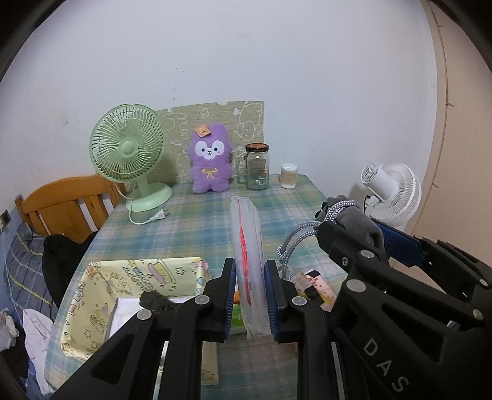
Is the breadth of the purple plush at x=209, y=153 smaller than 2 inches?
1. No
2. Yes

1. No

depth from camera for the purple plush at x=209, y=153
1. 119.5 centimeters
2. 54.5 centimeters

2. 54.5 centimeters

